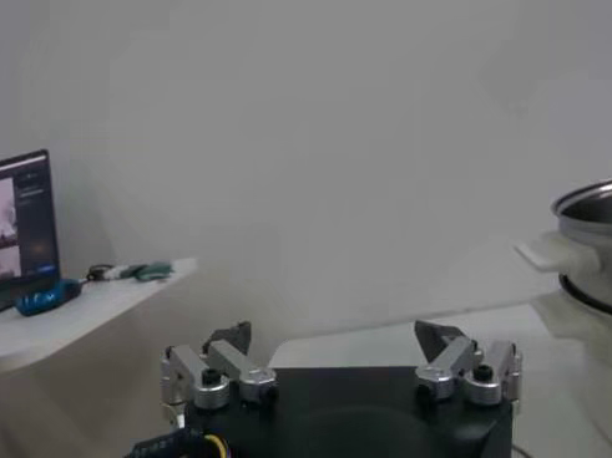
Is pixel column 515, row 314 nearer the camera than pixel column 13, row 315, or is it the reverse?
Options: pixel column 515, row 314 | pixel column 13, row 315
pixel column 13, row 315
Could you estimate how far pixel column 215, row 115 is from the camera?
Options: 15 inches | 8 inches | 30 inches
30 inches
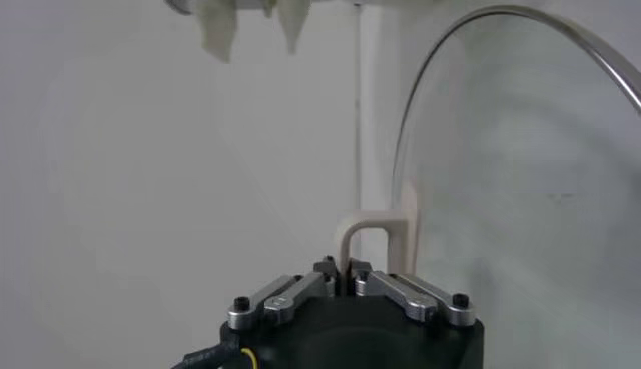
Is pixel column 521, row 60 nearer the camera than pixel column 395, row 52, or is it the reverse?
Options: pixel column 521, row 60 | pixel column 395, row 52
pixel column 521, row 60
Could you estimate how far pixel column 316, row 131 is from the camera?
Options: 3 inches | 6 inches | 13 inches | 24 inches
24 inches
